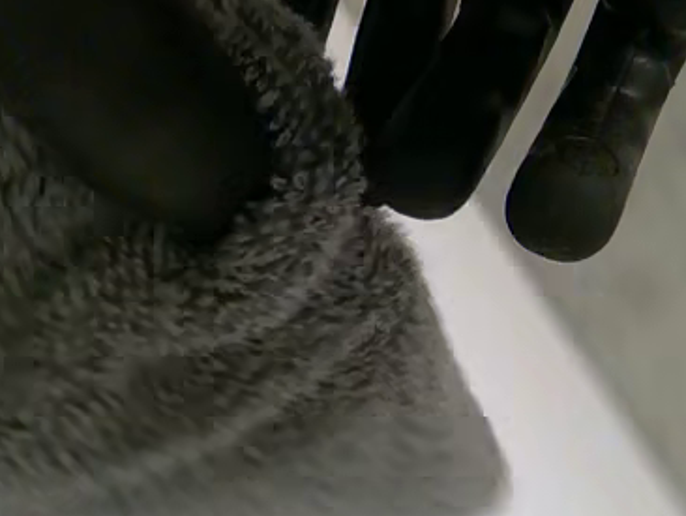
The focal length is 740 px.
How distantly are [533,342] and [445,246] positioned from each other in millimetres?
102

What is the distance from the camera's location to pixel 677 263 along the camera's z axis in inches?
23.25

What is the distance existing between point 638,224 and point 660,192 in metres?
0.030

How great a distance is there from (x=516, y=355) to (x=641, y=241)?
0.160 meters

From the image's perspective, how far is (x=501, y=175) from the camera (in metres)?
0.660

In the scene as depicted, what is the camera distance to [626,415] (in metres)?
0.613

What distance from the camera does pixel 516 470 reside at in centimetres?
44.1

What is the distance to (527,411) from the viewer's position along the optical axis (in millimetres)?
496

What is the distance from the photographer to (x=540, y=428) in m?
0.495

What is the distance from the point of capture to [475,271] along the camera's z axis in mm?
573

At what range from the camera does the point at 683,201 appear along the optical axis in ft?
1.927

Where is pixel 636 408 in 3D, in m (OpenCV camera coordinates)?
(0.241, 0.123, 0.610)

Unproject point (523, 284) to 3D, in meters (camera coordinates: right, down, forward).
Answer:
(0.154, 0.022, 0.635)

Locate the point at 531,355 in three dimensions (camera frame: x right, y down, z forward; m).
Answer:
(0.141, 0.073, 0.556)

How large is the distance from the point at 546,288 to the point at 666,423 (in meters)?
0.144

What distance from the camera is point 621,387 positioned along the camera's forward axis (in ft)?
2.020
